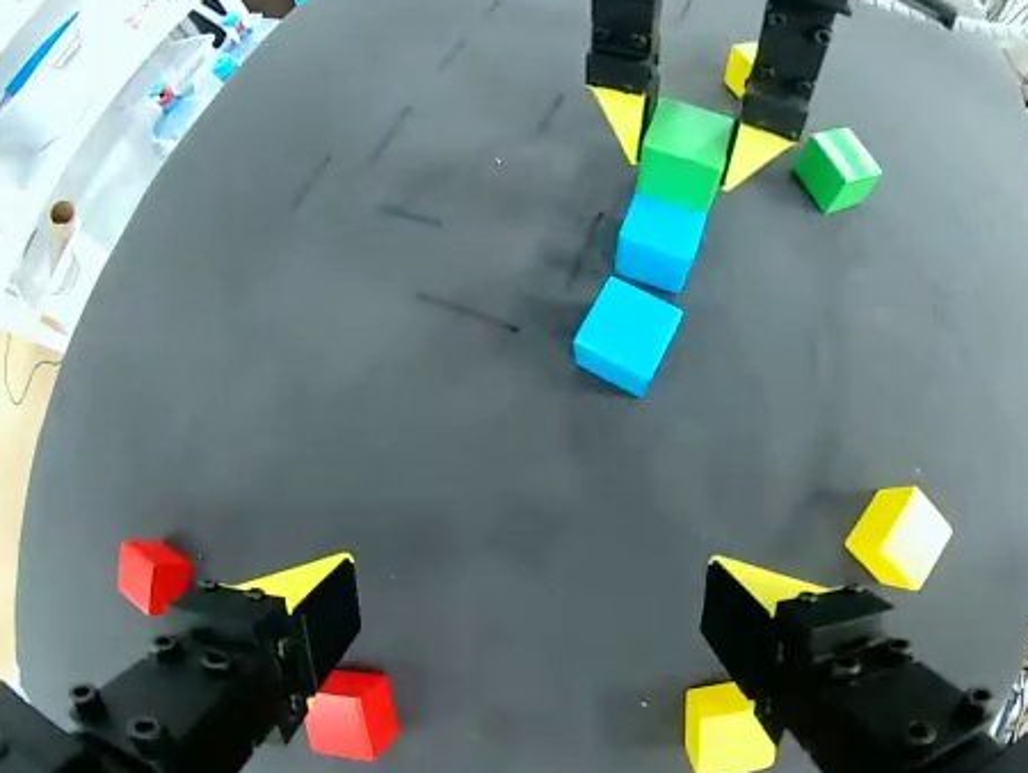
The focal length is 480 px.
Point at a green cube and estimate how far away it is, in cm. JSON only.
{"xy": [834, 170], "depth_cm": 17.4}
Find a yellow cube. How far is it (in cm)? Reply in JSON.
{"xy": [901, 536], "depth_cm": 13.4}
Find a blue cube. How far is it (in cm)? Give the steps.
Position in the image: (622, 344)
Edges: (588, 316), (664, 354)
Size in pixels = √((664 - 588)² + (354 - 316)²) = 85 px
True size ≈ 3.0 cm
Distance = focal length · true size / size in pixels = 480 · 3.0 / 85 = 16.9 cm
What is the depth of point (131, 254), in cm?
25.3
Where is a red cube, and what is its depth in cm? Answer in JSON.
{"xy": [352, 721], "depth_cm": 14.2}
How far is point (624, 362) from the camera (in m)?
0.163
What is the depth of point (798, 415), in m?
0.179
